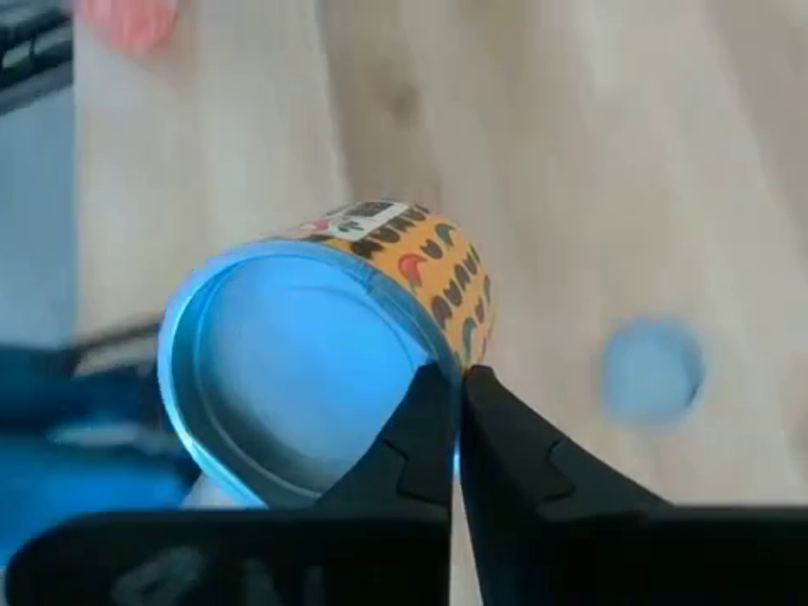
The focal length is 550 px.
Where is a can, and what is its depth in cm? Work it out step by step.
Position in the image: (312, 317)
Opposite edges: (184, 444), (452, 224)
Apparent size = √((452 - 184)² + (444 - 224)²) = 347 px
Actual size ≈ 8.0 cm
Distance = focal length · actual size / apparent size = 550 · 8.0 / 347 = 12.7 cm
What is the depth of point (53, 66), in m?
0.630
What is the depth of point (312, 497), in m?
0.124
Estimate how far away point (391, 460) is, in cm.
6.6
